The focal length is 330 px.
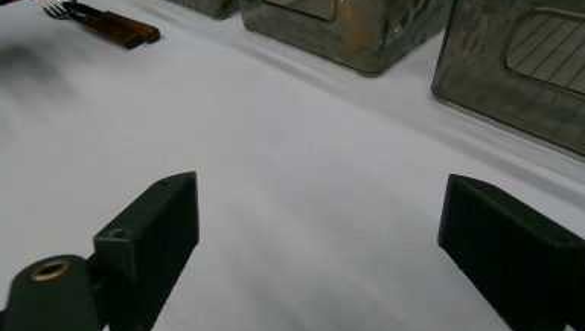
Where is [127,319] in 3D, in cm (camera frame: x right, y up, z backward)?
(-3.3, -3.1, -6.6)

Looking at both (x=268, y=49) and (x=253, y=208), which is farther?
(x=268, y=49)

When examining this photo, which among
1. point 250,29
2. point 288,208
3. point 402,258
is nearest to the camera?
point 402,258

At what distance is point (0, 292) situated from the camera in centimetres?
14.6

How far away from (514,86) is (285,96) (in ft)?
0.428

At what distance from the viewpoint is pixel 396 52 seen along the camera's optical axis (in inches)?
9.15

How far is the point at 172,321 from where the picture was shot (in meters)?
0.130

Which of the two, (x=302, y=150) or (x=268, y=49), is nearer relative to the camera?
(x=302, y=150)

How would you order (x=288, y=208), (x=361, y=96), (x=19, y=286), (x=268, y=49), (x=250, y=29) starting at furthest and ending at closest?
(x=250, y=29) > (x=268, y=49) > (x=361, y=96) > (x=288, y=208) > (x=19, y=286)

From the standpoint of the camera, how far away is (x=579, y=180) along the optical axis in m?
0.159

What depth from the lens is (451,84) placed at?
194 mm

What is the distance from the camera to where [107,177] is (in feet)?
0.624

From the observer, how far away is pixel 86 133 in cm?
22.2

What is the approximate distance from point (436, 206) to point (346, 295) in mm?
61

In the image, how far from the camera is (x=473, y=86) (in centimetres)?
18.5

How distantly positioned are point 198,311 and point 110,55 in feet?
0.870

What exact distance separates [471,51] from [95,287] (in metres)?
0.193

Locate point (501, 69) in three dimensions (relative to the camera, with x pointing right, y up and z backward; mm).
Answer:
(106, 49, -169)

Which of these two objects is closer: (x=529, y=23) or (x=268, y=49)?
(x=529, y=23)

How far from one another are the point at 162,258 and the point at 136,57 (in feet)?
0.891

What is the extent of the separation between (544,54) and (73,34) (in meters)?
0.412

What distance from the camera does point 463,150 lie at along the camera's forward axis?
17.8 centimetres

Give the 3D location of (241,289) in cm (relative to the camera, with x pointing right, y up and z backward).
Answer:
(-2.1, -5.1, -13.7)
